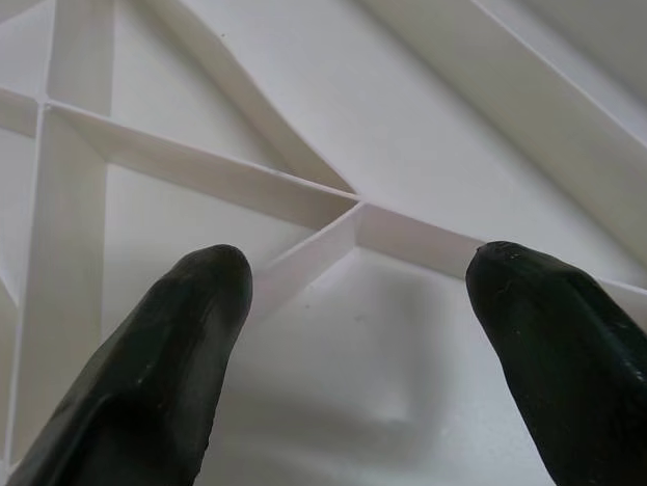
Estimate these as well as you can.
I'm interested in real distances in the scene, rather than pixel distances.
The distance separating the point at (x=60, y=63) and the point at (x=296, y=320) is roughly 108 mm.
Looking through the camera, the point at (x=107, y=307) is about 121 mm away.
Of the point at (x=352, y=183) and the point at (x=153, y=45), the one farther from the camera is the point at (x=153, y=45).
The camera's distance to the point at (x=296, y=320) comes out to 121 mm.
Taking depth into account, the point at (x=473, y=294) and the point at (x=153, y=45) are 138 mm apart.
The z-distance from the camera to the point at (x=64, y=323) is 107 mm.
